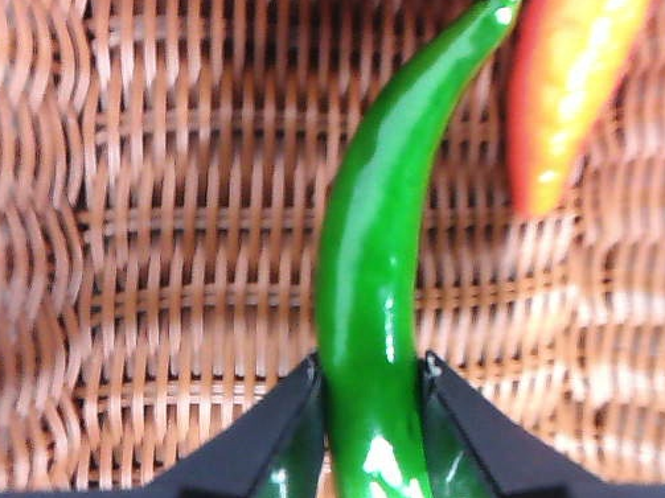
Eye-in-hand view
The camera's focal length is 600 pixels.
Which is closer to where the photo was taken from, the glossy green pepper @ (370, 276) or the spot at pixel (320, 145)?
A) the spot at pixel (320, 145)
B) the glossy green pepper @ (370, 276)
B
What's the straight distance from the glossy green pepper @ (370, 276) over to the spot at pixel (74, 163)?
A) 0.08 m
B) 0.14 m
A
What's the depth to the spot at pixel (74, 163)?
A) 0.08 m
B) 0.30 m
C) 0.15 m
C
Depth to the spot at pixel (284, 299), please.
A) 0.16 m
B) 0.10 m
A
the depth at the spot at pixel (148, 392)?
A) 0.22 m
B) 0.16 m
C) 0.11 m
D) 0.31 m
B
